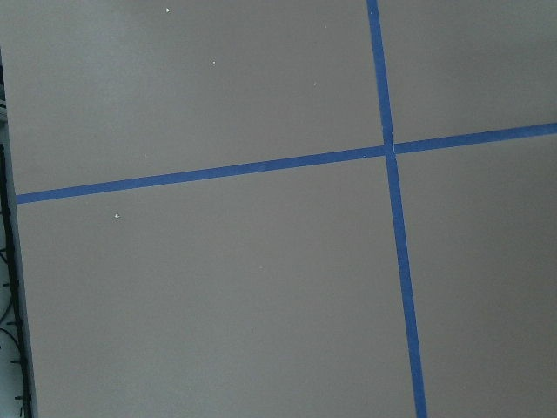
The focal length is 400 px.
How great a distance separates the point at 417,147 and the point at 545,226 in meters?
0.134

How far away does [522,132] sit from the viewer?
0.367 metres

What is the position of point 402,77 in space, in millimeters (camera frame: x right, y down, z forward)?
(117, -126, 382)

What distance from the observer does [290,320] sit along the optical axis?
15.64 inches

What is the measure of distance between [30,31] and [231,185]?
0.281 meters

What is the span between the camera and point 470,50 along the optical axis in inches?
14.70

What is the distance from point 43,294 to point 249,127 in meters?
0.286

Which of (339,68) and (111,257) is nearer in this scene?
(339,68)

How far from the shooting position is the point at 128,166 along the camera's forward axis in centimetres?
42.1

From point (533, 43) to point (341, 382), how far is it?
1.187 feet

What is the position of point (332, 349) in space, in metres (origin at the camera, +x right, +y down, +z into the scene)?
(0.053, 0.134, 0.391)

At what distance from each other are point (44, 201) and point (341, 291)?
32.8cm

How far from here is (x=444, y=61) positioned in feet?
1.235

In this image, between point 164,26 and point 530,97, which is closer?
point 530,97

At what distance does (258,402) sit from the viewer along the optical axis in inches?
15.81

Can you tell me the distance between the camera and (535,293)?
1.198 feet

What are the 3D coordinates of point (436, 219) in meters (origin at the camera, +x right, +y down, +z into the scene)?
(0.148, 0.008, 0.378)

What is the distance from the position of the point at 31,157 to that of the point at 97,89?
105mm

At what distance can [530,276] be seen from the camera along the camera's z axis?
36.6 centimetres

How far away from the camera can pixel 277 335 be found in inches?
15.71
